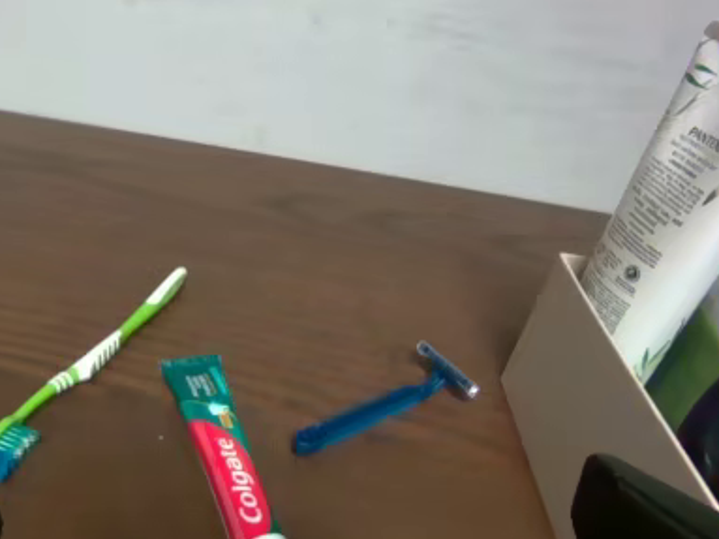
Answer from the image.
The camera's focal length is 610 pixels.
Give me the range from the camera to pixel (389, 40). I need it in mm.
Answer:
543 millimetres.
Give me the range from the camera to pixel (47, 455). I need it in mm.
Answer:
264 millimetres.
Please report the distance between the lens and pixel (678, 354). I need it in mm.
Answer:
314 millimetres.
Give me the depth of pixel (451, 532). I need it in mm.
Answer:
286 millimetres.
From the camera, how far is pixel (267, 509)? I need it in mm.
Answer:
250 millimetres.
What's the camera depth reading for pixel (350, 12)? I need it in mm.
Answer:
527 millimetres.
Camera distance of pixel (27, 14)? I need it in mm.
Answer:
513 millimetres.
